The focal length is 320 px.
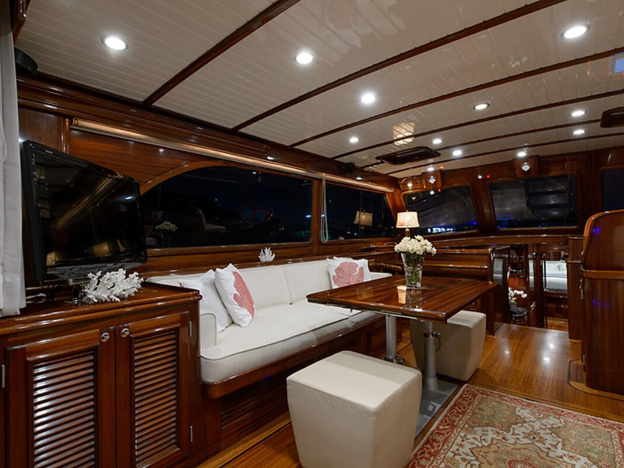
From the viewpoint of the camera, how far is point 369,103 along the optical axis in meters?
2.74

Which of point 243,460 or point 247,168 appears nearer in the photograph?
point 243,460

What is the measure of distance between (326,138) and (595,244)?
2.68 m

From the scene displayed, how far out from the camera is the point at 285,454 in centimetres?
186

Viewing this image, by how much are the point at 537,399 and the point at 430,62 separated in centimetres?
252

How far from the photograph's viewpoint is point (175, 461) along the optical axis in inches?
66.1

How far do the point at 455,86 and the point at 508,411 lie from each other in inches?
93.8

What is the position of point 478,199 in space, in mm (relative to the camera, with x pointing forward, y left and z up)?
(5664, -2994, 626)

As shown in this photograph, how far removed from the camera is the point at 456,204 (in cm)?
616

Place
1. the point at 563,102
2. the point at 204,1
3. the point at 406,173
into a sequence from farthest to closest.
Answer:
the point at 406,173, the point at 563,102, the point at 204,1

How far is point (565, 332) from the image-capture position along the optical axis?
386cm

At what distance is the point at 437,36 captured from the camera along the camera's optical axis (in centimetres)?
180

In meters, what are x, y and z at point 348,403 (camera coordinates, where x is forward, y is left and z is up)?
(1.46, -0.17, -0.78)

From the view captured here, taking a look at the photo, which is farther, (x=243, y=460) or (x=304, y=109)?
(x=304, y=109)

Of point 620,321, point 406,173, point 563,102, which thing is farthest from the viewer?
point 406,173

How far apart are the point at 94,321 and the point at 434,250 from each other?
7.50 feet

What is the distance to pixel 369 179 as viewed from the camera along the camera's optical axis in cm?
560

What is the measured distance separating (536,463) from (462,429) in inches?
15.8

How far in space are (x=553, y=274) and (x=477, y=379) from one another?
16.2 feet

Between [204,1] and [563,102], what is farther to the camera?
[563,102]

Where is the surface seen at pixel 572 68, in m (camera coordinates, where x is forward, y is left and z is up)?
(2.16, -1.79, 1.13)

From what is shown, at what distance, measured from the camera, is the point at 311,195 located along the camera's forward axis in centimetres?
464

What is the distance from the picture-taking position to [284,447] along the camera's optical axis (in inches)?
75.7
